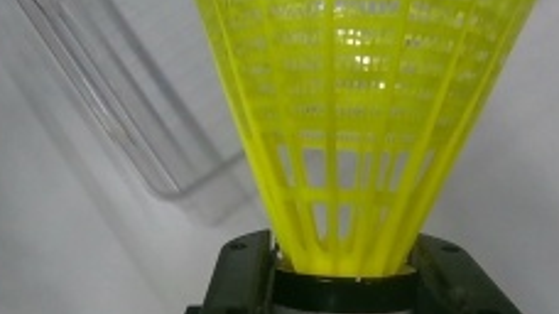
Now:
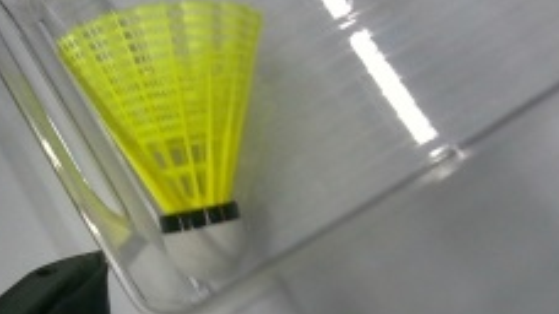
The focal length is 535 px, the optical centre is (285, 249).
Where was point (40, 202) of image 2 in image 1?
[65, 150]
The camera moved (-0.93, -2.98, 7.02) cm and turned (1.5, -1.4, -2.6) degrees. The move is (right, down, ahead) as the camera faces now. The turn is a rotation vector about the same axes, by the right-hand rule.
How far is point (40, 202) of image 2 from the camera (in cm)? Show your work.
Match in image 1: (65, 150)
Lens distortion: small
Corrected for the turn = (65, 150) rotated by (-1.5, 1.4, 2.6) degrees = (85, 156)
Parallax in y = 156 - 202 = -46 px
Pixels from centre = 156 - 249 = -93 px
Depth = (focal length × move down - pixels from centre × move ahead) / parallax = (535 × (-2.98) - (-93) × 7.02) / (-46) = (-1594.3 - (-652.86)) / (-46) = -941.44 / (-46) = 20.5 cm
